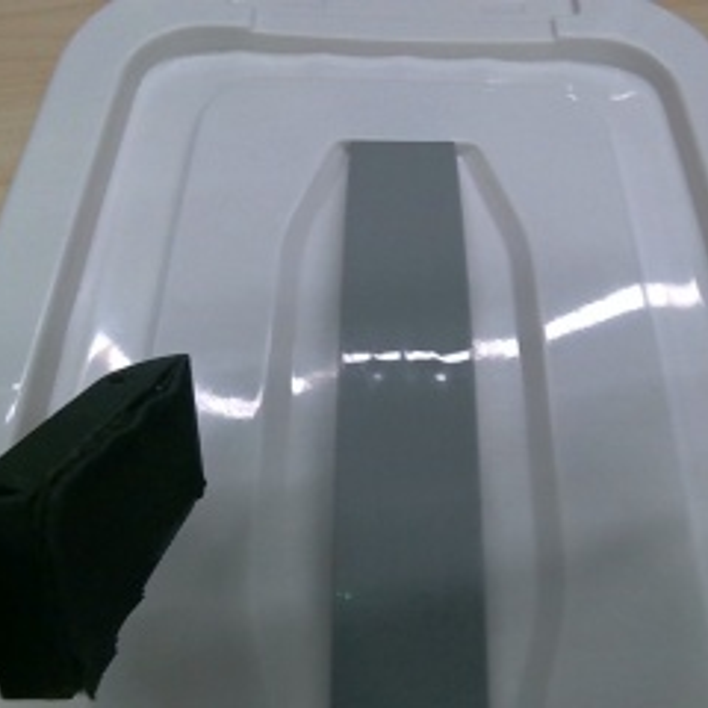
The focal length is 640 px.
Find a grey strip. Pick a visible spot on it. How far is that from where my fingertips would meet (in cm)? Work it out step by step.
Where the fingertips would meet: at (473, 396), depth: about 11.4 cm
Grey strip: at (405, 429), depth: about 12.8 cm
Ahead = object depth - fingertip depth = 12.8 - 11.4 = 1.4 cm
Right of the fingertips: about -1.2 cm
Down from the fingertips: about 0.7 cm
Distance = sqrt(ahead^2 + right^2 + down^2) = sqrt(1.4^2 + (-1.2)^2 + 0.7^2) = 2.0 cm
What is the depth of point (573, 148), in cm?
16.0
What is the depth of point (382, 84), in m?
0.17
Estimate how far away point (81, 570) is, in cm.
6.5
